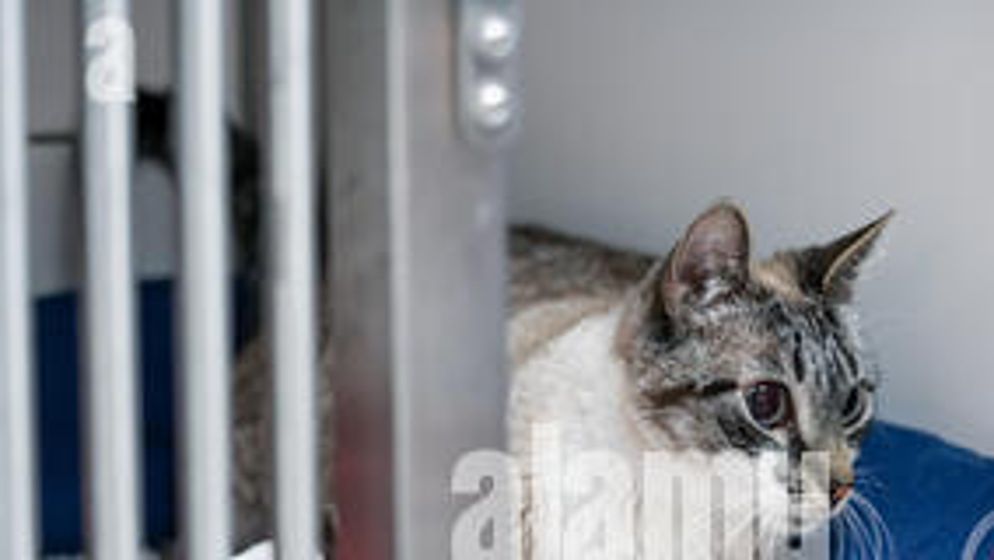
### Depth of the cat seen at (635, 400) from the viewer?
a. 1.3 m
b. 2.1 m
a. 1.3 m

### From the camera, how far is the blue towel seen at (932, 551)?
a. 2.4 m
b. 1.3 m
b. 1.3 m

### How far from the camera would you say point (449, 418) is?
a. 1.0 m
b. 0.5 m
a. 1.0 m

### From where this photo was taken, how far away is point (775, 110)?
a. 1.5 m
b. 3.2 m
a. 1.5 m

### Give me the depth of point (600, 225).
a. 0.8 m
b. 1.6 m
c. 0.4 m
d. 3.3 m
b. 1.6 m

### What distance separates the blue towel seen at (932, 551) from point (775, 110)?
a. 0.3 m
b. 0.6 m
a. 0.3 m

